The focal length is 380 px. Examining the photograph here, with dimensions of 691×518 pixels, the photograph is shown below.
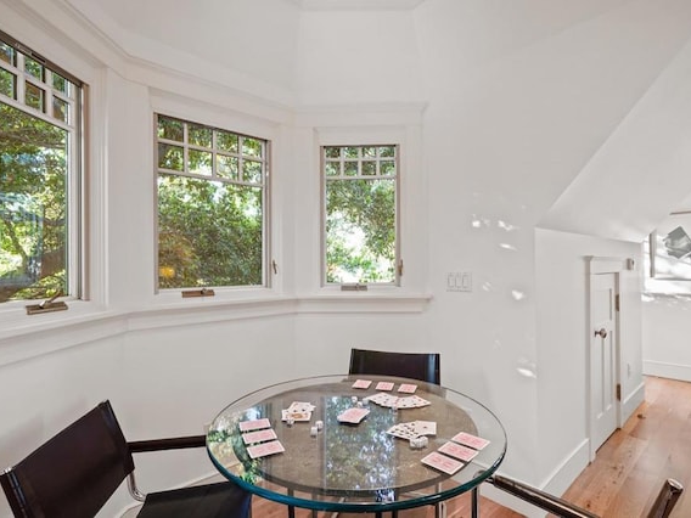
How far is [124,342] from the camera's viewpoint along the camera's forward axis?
1.88 meters

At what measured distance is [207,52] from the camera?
2129 millimetres

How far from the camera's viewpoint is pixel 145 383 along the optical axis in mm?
1937

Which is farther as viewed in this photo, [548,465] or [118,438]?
[548,465]

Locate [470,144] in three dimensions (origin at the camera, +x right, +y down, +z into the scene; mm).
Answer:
(747, -687, 2229)

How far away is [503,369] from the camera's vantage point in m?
2.09

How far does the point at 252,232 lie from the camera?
8.14 feet

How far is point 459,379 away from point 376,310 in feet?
2.19

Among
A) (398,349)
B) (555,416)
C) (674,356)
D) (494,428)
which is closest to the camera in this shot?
(494,428)

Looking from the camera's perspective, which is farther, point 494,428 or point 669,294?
point 669,294

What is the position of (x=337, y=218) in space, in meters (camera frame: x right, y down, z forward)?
(-0.05, -0.28, 2.63)

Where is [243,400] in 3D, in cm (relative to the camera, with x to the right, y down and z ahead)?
(-44, 62, 166)

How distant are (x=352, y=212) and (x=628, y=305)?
2565mm

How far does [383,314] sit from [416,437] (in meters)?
1.29

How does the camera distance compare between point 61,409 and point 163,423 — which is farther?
point 163,423

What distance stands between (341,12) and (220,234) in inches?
59.8

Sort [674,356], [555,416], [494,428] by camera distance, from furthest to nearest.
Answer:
[674,356] > [555,416] > [494,428]

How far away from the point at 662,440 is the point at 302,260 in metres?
2.95

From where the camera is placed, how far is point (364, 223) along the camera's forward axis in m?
2.62

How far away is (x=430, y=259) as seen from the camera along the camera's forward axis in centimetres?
249

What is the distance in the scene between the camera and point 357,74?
96.6 inches

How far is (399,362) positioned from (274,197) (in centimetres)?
132

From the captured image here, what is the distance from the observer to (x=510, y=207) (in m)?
2.06
